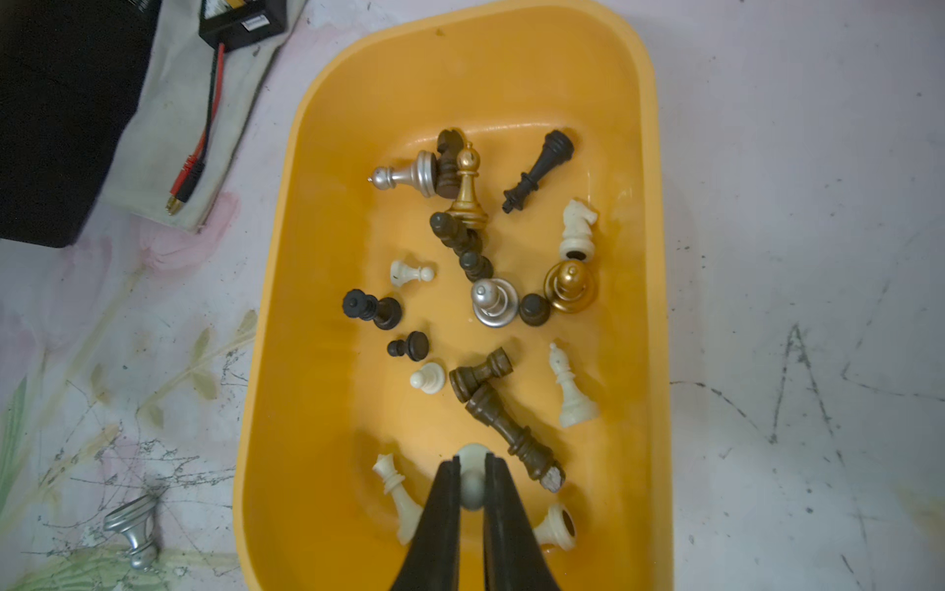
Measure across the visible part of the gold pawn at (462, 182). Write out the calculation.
True span ≈ 4.2 cm
Endpoints: (458, 153), (469, 228)
Span in pixels = √((469 - 458)² + (228 - 153)²) = 76 px
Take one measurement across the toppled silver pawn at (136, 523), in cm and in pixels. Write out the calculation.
True span ≈ 3.8 cm
Endpoints: (123, 505), (157, 553)
Span in pixels = √((157 - 123)² + (553 - 505)²) = 59 px
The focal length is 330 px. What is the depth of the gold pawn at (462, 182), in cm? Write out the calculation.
Depth = focal length · true span / span in pixels = 330 · 4.2 / 76 = 18.2 cm
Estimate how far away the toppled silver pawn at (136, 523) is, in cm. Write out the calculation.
Depth = focal length · true span / span in pixels = 330 · 3.8 / 59 = 21.3 cm
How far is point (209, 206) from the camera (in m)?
0.264
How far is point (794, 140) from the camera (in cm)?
16.1
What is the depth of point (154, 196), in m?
0.271
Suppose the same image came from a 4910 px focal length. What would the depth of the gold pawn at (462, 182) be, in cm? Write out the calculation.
Depth = focal length · true span / span in pixels = 4910 · 4.2 / 76 = 271.3 cm
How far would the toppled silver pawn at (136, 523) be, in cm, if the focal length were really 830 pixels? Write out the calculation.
Depth = focal length · true span / span in pixels = 830 · 3.8 / 59 = 53.5 cm
